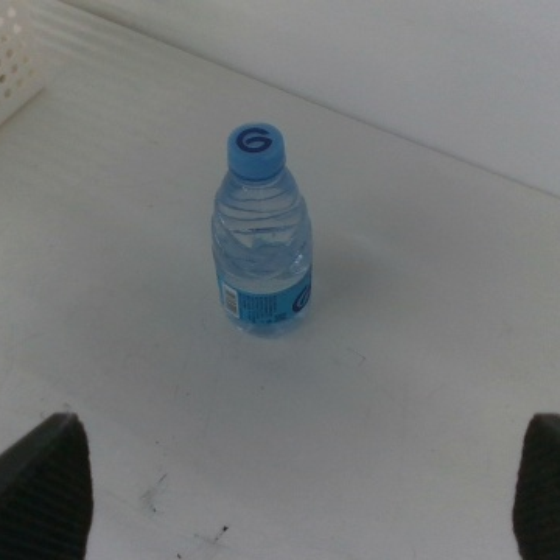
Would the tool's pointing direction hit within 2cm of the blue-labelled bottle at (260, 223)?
Nope
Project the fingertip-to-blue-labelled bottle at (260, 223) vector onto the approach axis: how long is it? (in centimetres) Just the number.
29.0
